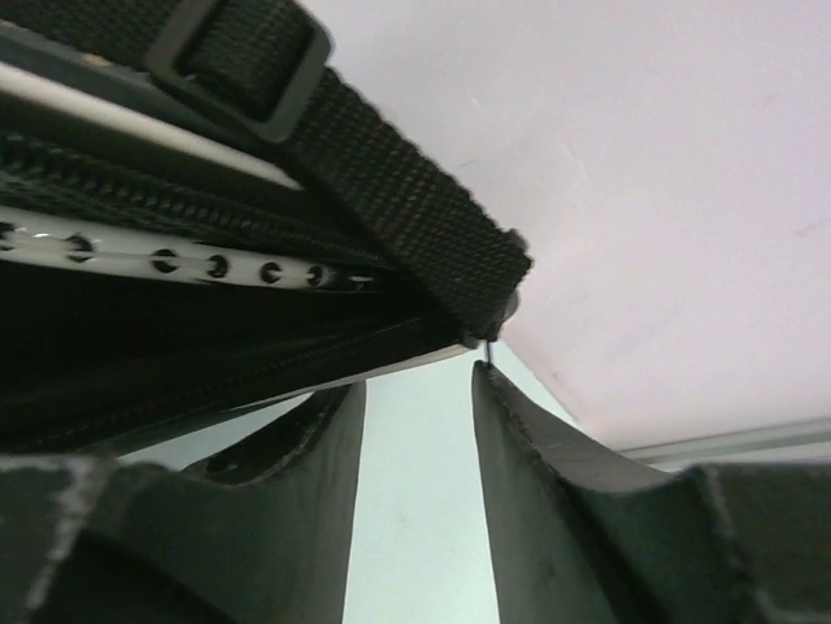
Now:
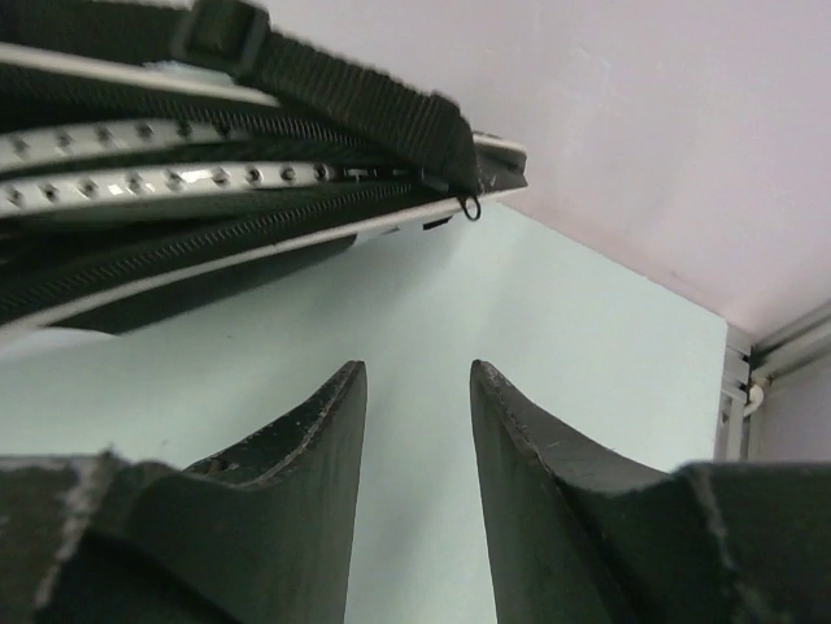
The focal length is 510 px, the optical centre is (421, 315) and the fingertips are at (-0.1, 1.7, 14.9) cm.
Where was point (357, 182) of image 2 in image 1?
[358, 291]
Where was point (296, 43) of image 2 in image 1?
[356, 106]
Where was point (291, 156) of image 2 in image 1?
[283, 248]
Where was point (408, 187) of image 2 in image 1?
[419, 318]
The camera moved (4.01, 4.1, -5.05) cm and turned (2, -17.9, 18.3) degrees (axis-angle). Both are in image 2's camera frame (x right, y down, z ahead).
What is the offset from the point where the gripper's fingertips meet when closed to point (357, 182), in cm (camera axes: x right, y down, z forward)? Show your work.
In image 1: (358, 291)
Lens distortion: small
With the camera's turn undone = (358, 291) rotated by (-2, 17.9, -18.3) degrees = (515, 304)
Shift in x = 515 - 357 = 158 px
Pixels from centre = 515 - 421 = 94 px
Depth = (focal length * move right - pixels from centre * move ahead) / shift = (510 * 4.01 - 94 * (-5.05)) / 158 = (2045.1 - (-474.7)) / 158 = 2519.8 / 158 = 15.9 cm
Right of the camera = (x - centre x) * depth / focal length = (357 - 421) * 15.9 / 510 = -2.0 cm
Down from the camera = (y - centre y) * depth / focal length = (182 - 315) * 15.9 / 510 = -4.1 cm
From the fingertips = (right, down, depth) - fingertips = (-2.0, -4.1, 15.9) - (-0.1, 1.7, 14.9) = (-1.9, -5.8, 1.0) cm
If I closed now, would that point be between the fingertips? no
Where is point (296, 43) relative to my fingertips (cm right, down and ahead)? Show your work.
In image 1: (356, 106)
Lens distortion: small
With the camera's turn undone = (356, 106) rotated by (-2, 17.9, -18.3) degrees = (455, 133)
Shift in x = 455 - 296 = 159 px
Pixels from centre = 455 - 421 = 34 px
Depth = (focal length * move right - pixels from centre * move ahead) / shift = (510 * 4.01 - 34 * (-5.05)) / 159 = (2045.1 - (-171.7)) / 159 = 2216.8 / 159 = 13.9 cm
Right of the camera = (x - centre x) * depth / focal length = (296 - 421) * 13.9 / 510 = -3.4 cm
Down from the camera = (y - centre y) * depth / focal length = (43 - 315) * 13.9 / 510 = -7.4 cm
From the fingertips = (right, down, depth) - fingertips = (-3.4, -7.4, 13.9) - (-0.1, 1.7, 14.9) = (-3.3, -9.1, -1.0) cm
If I closed now, would that point be between the fingertips? no
